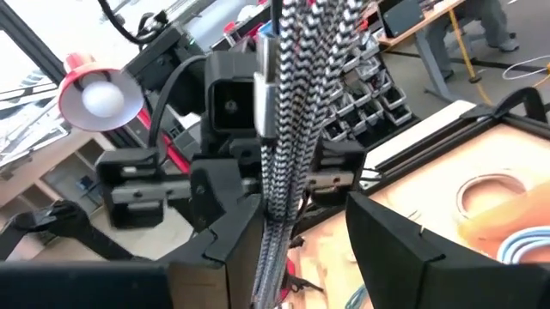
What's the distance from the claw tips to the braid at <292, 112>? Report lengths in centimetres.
I'd put it at 4.2 centimetres.

